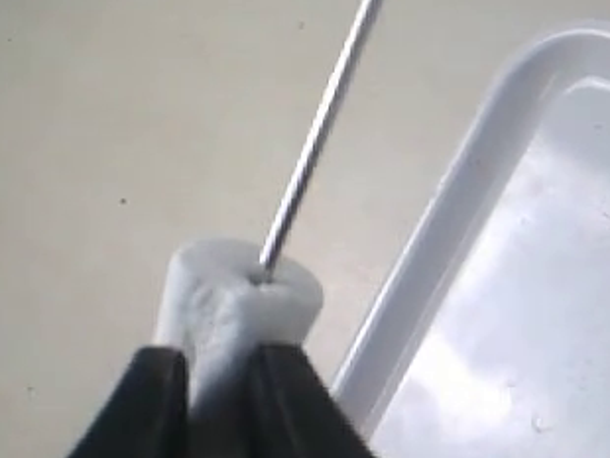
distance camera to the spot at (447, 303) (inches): 12.9
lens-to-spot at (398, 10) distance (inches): 15.4
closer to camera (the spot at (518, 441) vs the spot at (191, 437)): spot at (191, 437)
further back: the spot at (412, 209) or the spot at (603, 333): spot at (412, 209)
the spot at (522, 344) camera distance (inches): 12.0
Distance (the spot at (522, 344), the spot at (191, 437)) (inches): 8.0
